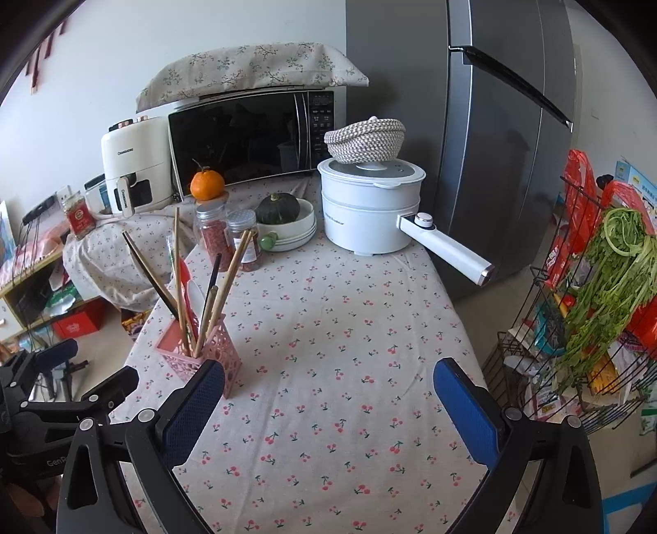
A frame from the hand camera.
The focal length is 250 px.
<question>Depth estimate for the holder located at (206, 352), please. Measure in centimetres. Return JSON.</question>
<answer>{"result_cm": 25.4}</answer>
<question>For this image, determine the depth of the microwave located at (251, 136). Measure in centimetres. Return JSON.</question>
<answer>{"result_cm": 54.7}</answer>
<question>How far does the long handle located at (446, 249) sit from the white electric pot located at (370, 210) (centimetres)? Return JSON.</question>
<answer>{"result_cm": 16.2}</answer>
<question>What's the camera's distance to the green squash located at (283, 212) (centimetres)? Return JSON.</question>
<answer>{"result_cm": 53.3}</answer>
